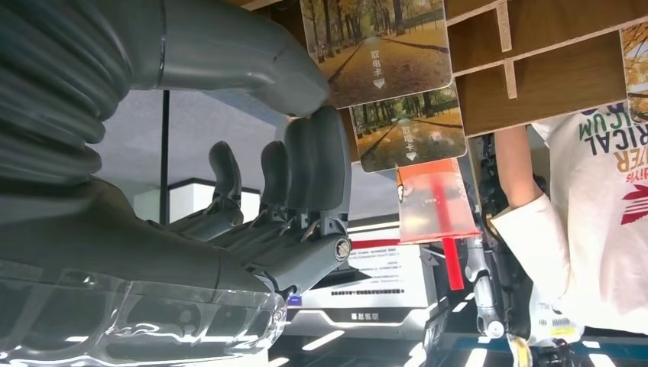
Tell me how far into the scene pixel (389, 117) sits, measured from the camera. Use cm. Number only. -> 16.9
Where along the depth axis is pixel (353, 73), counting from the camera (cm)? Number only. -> 13.2
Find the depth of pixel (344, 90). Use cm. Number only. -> 13.5
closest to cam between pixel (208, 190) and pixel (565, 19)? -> pixel (565, 19)
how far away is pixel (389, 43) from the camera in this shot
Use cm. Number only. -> 12.5
